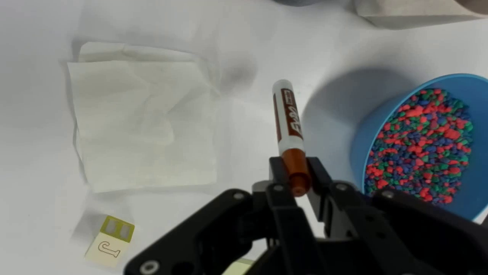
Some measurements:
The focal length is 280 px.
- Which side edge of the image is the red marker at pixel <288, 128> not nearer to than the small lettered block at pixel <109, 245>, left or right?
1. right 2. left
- 2
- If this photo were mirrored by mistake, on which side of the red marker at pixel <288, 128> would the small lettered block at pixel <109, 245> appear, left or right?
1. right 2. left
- 1
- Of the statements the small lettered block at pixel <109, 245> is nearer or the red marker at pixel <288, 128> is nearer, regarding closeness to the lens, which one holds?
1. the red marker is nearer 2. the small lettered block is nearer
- 1
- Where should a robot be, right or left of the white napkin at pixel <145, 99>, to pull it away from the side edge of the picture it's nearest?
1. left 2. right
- 2
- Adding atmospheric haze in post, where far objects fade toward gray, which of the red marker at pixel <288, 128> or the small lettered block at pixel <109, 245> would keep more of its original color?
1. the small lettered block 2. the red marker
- 2
